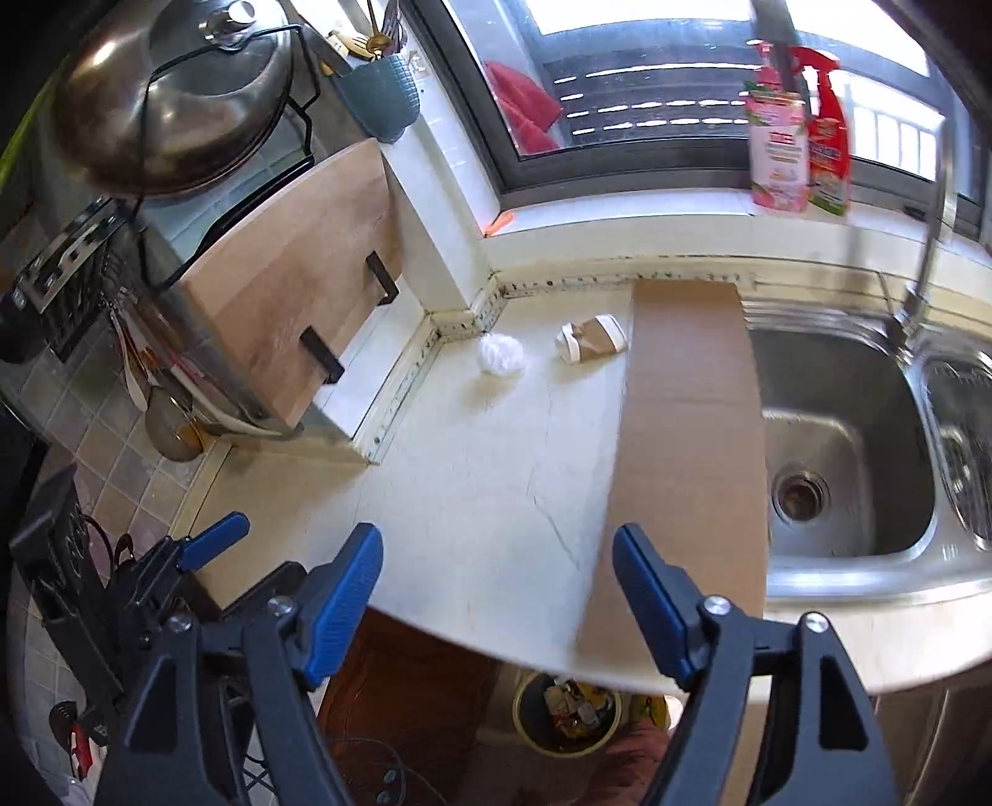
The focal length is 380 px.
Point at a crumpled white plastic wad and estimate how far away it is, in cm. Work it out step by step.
Pixel: (501, 355)
Endpoints: (479, 354), (526, 354)
Size in the image = 526 - 479 = 47 px
True size ~ 6.2 cm
Distance from the camera = focal length * true size / size in the image = 380 * 6.2 / 47 = 50.1 cm
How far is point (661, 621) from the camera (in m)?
0.079
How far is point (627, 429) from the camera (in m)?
0.394
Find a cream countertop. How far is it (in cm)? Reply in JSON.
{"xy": [484, 472], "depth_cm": 44.2}
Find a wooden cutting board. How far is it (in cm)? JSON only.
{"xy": [298, 292], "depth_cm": 33.5}
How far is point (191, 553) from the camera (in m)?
0.172
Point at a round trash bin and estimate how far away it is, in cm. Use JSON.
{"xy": [568, 713], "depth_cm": 73.3}
